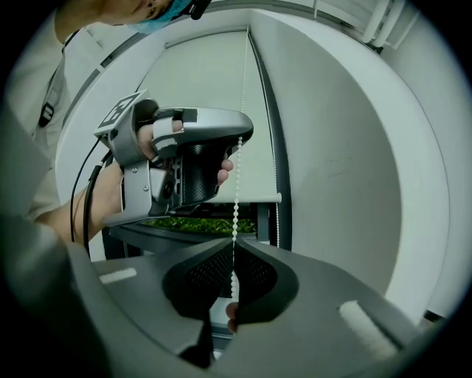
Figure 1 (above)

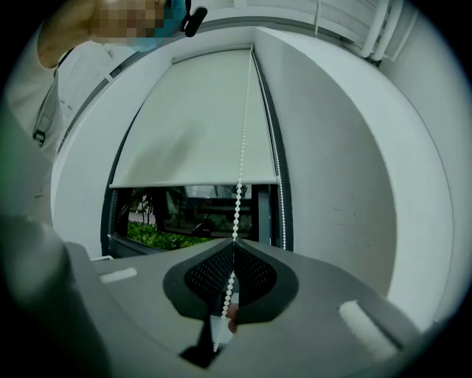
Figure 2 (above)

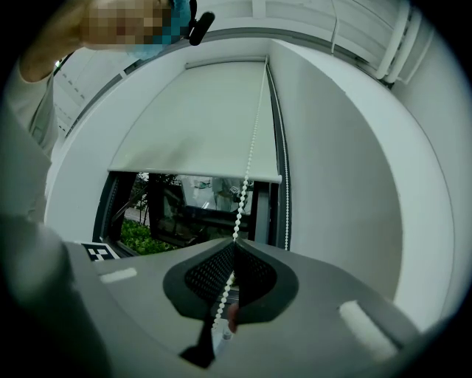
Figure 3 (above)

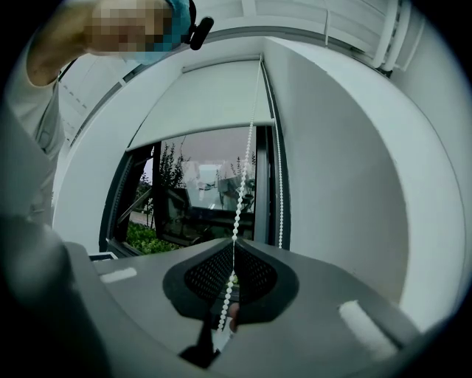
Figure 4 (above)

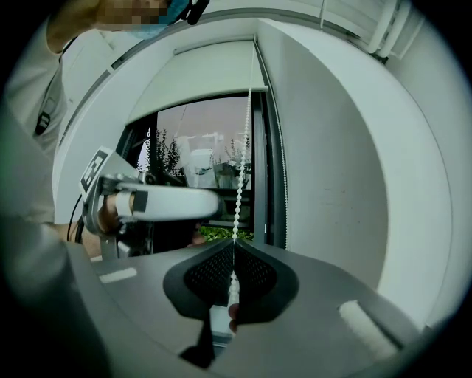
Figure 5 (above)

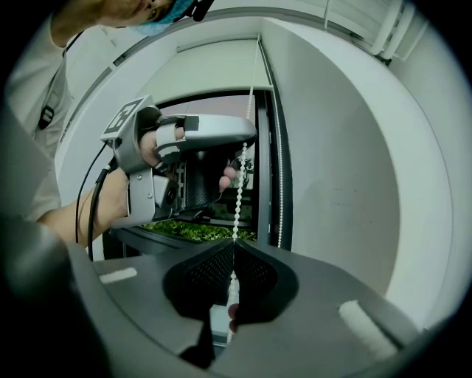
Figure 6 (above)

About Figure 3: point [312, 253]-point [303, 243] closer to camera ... point [312, 253]
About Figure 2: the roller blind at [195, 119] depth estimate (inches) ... 14
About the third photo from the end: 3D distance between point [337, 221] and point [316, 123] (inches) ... 5
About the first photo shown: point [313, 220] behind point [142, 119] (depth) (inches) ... 3
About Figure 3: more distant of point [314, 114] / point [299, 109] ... point [299, 109]
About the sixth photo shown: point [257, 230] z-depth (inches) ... 12
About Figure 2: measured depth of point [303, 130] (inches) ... 7
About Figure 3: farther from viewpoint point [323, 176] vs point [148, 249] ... point [148, 249]
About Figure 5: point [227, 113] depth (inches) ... 21
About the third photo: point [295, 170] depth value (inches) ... 10
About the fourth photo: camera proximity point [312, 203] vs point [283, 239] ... point [312, 203]
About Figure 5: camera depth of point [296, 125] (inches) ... 8
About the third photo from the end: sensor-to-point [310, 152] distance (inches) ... 6
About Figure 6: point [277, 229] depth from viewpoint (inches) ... 10
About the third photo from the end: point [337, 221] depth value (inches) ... 3
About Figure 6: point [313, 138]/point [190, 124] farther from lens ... point [313, 138]
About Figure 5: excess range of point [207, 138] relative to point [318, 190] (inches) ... 17
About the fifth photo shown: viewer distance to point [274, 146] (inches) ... 12
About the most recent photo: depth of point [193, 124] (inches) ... 3
